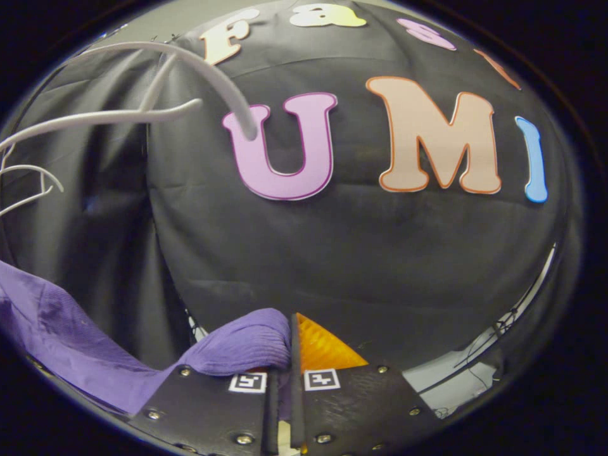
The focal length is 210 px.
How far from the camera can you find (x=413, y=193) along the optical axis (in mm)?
387

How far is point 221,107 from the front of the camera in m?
0.438

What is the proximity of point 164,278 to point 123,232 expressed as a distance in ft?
0.819

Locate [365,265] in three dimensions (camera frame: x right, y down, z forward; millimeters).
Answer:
(151, 101, 472)

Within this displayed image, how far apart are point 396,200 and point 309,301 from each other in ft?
1.245

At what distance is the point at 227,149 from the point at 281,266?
0.387 metres

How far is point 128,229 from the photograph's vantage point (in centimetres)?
46.2

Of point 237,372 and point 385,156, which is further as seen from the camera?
point 385,156

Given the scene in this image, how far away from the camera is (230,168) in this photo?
1.601ft

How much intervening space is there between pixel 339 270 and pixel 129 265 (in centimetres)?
65.9

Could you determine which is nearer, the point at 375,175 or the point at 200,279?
the point at 375,175

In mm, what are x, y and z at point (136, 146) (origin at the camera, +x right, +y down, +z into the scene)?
(-535, -314, 439)

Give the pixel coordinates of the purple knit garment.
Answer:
(65, 345)

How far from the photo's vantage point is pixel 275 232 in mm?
507

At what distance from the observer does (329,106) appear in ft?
1.182

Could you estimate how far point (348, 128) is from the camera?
1.224 ft

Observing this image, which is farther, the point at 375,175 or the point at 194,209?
the point at 194,209

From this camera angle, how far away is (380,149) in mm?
368
